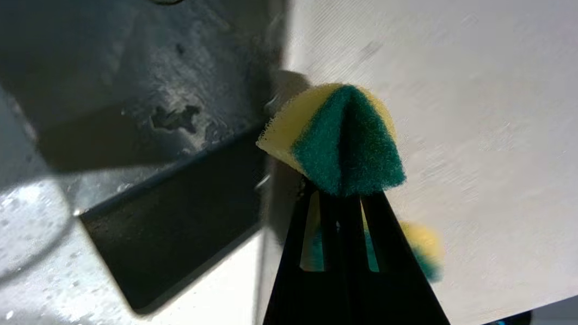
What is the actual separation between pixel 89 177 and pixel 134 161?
56 millimetres

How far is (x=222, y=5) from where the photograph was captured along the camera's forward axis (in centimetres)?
53.8

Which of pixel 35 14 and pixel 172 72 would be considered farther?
pixel 172 72

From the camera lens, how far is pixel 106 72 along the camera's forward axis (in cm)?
43.5

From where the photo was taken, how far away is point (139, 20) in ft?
1.496

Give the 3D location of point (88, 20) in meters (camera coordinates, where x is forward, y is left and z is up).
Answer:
(0.417, 0.226, 0.160)

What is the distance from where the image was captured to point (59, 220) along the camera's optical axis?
0.732 feet

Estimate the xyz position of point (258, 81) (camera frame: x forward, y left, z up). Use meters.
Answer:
(0.600, 0.050, 0.133)

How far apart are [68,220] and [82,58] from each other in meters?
0.261

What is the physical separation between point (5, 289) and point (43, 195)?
0.056 metres

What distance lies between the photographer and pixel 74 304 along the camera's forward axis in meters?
0.233

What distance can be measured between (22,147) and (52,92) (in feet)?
0.757

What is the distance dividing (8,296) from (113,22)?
0.337 m

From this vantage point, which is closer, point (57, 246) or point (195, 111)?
point (57, 246)

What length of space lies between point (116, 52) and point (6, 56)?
0.107 m

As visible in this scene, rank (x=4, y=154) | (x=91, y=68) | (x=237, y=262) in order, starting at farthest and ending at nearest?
(x=91, y=68) > (x=237, y=262) > (x=4, y=154)

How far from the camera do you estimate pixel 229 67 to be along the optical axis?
1.828 ft

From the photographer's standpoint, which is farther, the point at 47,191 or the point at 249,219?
the point at 249,219

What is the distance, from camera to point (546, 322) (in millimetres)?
543

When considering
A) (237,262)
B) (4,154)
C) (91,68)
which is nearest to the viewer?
(4,154)

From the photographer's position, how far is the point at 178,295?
0.293 metres

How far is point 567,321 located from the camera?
52.7 centimetres

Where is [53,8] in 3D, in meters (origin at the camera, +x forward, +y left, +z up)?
(0.392, 0.249, 0.162)
